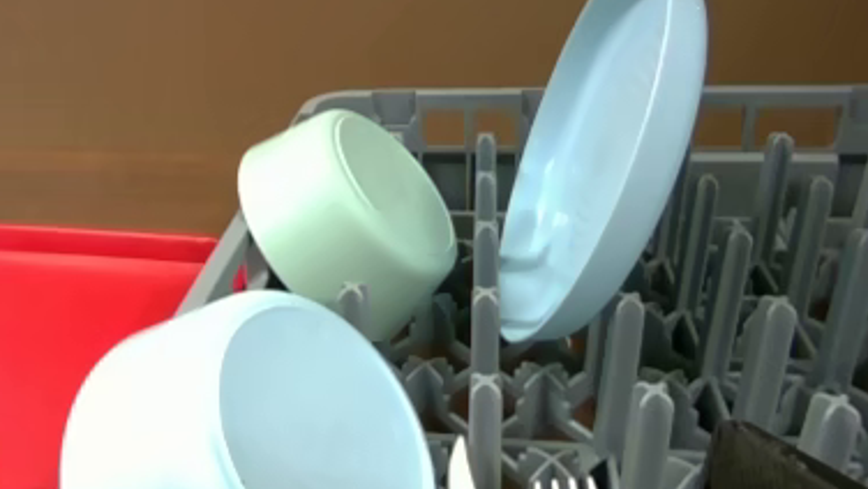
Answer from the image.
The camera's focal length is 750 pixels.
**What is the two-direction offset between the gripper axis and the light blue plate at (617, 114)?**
Right: 132 mm; down: 52 mm.

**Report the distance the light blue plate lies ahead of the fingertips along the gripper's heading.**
277 mm.

